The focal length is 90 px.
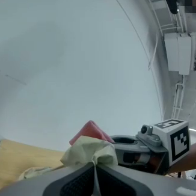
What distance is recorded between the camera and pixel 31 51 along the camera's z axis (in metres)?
0.34

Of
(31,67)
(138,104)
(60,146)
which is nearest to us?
(31,67)

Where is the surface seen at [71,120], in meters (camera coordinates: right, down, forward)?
(-0.146, 0.123, 0.480)

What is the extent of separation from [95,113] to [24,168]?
489 mm

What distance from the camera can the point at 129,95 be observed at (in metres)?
0.92

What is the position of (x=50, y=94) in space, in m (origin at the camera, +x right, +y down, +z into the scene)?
(-0.223, -0.025, 0.400)

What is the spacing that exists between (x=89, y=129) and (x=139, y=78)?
3.615 feet

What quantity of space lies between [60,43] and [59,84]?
0.21m

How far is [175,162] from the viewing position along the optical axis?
112 mm

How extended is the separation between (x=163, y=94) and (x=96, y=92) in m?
2.63

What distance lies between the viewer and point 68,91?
46.8 cm

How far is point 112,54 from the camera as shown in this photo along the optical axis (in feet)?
2.31

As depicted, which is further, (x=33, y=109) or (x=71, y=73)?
(x=71, y=73)

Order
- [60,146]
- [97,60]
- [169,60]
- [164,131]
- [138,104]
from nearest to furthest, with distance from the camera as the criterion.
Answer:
1. [164,131]
2. [60,146]
3. [97,60]
4. [138,104]
5. [169,60]

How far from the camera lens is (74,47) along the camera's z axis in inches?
18.96

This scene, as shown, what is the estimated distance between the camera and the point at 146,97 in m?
1.31

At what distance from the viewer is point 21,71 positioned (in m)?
0.31

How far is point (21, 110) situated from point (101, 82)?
0.50m

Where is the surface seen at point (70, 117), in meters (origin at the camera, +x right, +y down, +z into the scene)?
(-0.150, 0.104, 0.474)

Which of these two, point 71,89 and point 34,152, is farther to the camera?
point 71,89

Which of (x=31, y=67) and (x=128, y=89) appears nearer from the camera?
(x=31, y=67)

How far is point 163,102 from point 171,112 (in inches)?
47.24

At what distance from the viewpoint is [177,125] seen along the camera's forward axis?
13.9 centimetres
